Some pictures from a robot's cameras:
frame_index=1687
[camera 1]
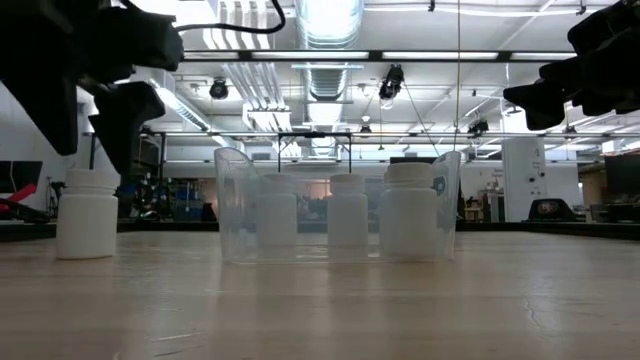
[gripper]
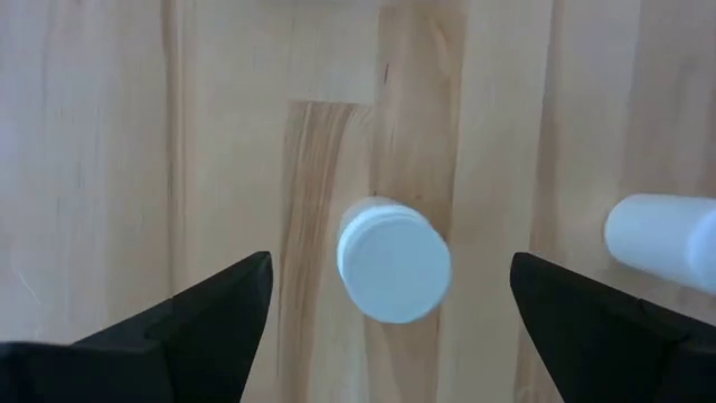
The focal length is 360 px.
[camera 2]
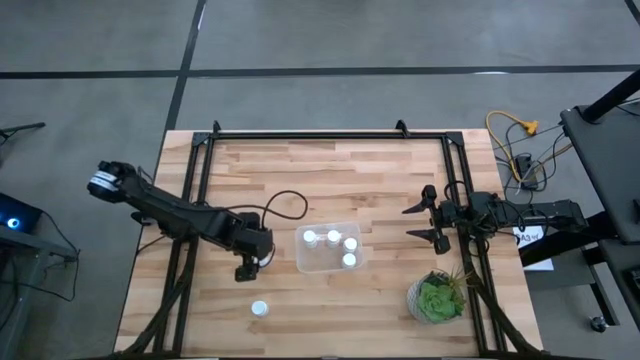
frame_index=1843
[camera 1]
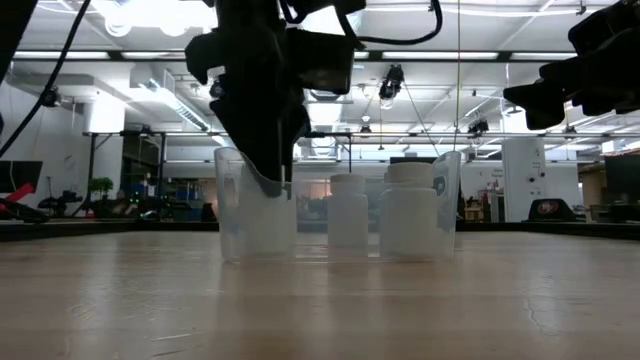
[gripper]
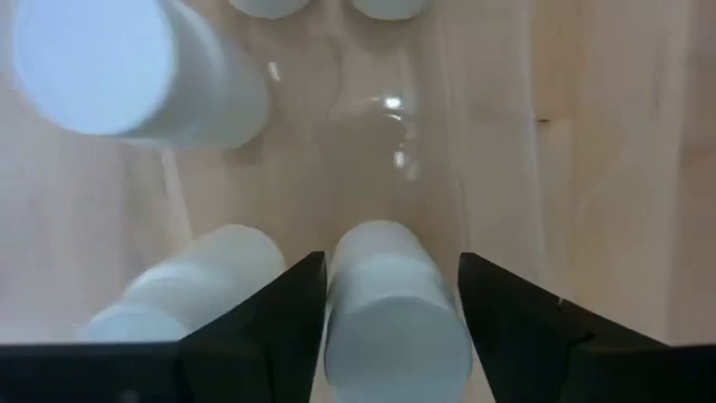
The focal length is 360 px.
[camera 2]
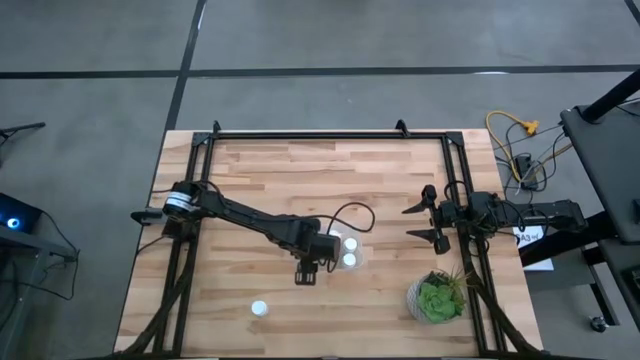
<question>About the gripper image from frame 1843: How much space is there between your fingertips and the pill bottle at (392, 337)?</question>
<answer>0.9in</answer>
